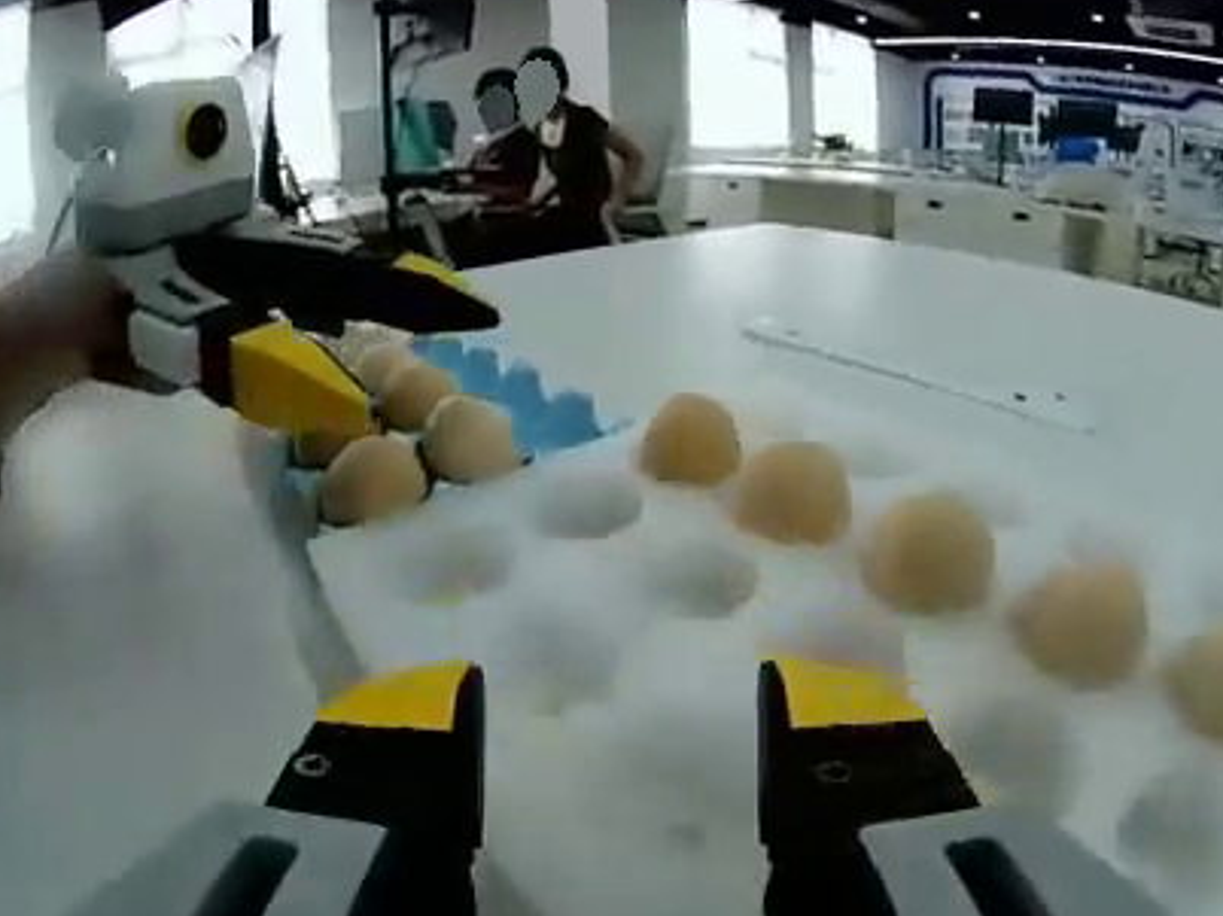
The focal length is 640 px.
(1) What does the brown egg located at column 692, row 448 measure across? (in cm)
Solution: 4
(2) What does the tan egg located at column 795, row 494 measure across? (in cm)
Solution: 4
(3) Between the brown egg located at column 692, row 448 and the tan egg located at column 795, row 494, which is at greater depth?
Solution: brown egg
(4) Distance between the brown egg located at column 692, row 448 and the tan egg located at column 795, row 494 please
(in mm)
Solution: 49
